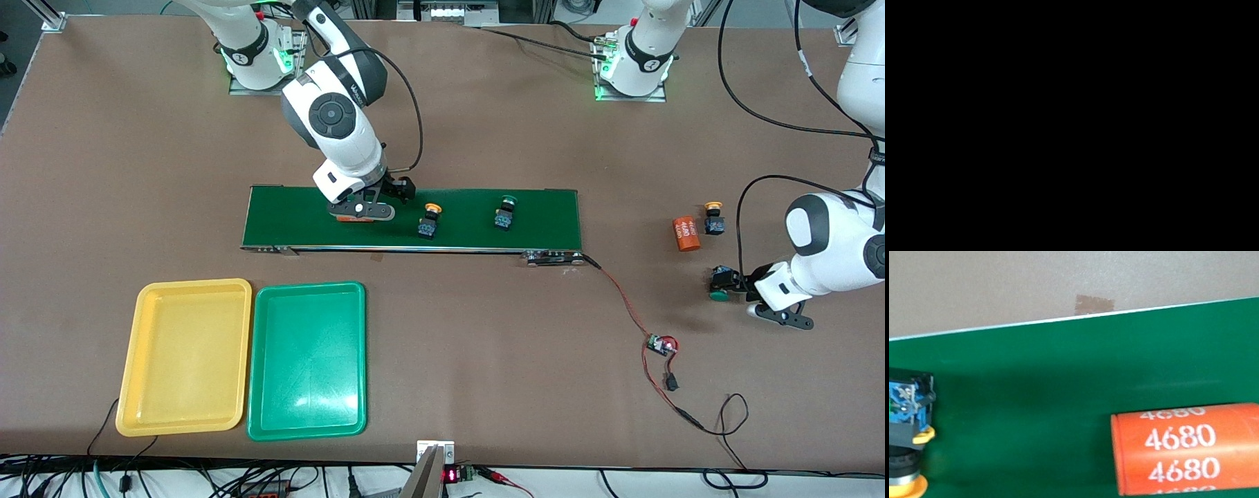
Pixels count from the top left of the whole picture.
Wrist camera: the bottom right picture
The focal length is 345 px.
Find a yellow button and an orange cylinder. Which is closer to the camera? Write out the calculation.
Yellow button: at (891, 435), depth ≈ 19.7 cm
Orange cylinder: at (1193, 448), depth ≈ 17.6 cm
Comparison: 17.6 < 19.7
Closer: orange cylinder
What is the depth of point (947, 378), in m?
0.211
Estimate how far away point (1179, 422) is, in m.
0.183
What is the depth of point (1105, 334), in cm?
19.9
